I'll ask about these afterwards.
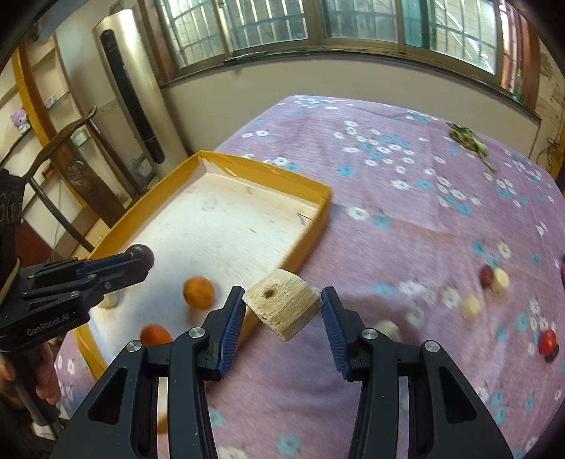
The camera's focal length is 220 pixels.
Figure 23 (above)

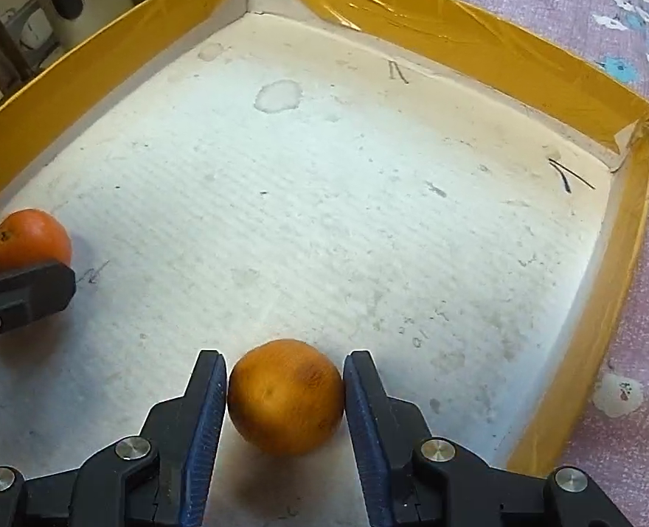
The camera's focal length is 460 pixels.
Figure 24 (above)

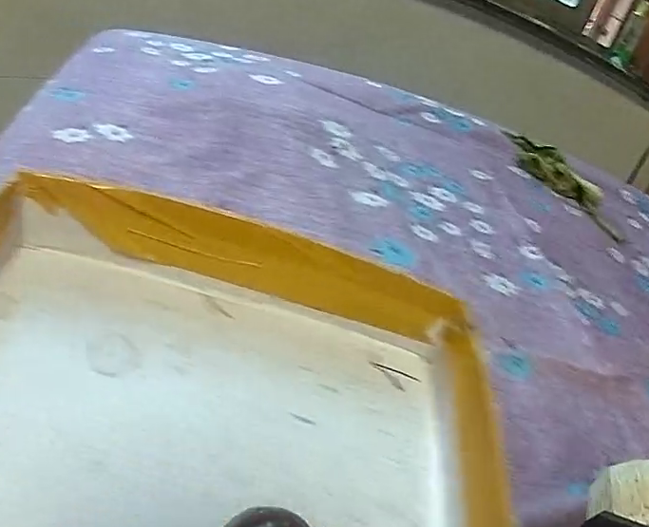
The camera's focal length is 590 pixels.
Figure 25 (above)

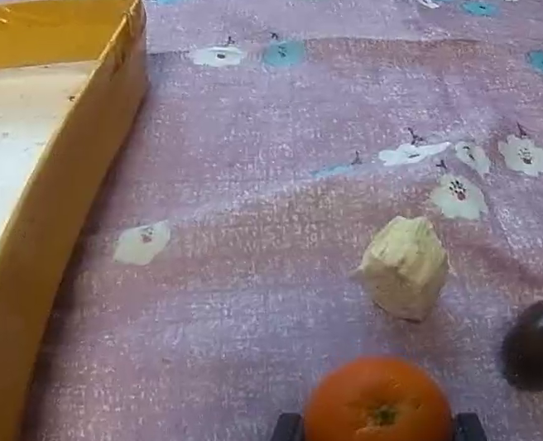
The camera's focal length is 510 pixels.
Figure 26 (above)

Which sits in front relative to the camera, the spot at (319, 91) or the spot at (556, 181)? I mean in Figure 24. spot at (556, 181)
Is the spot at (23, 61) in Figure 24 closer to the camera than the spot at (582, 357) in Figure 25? no
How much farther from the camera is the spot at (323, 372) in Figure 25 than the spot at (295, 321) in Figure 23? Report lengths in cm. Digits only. 17
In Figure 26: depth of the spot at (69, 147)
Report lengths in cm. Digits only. 15
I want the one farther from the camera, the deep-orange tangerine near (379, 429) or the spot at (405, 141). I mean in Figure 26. spot at (405, 141)
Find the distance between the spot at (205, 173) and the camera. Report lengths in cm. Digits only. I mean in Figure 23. 34
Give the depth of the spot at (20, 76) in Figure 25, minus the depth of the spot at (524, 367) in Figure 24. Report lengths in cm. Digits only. 101
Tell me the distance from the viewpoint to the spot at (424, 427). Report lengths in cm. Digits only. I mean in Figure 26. 9
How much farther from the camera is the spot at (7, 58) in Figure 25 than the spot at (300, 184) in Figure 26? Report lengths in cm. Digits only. 95
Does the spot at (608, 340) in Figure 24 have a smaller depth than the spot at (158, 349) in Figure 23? no
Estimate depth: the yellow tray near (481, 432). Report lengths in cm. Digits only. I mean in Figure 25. 23
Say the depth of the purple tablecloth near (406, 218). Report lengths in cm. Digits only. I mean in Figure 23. 23
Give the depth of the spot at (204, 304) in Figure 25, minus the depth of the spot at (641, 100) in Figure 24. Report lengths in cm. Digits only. 13
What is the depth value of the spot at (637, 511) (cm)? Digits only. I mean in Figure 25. 14
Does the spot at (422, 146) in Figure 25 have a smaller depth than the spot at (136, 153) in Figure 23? yes
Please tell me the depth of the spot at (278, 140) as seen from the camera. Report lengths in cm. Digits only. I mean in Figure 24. 18
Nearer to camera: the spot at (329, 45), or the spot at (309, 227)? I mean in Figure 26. spot at (309, 227)
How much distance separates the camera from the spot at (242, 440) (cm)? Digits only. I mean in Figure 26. 12
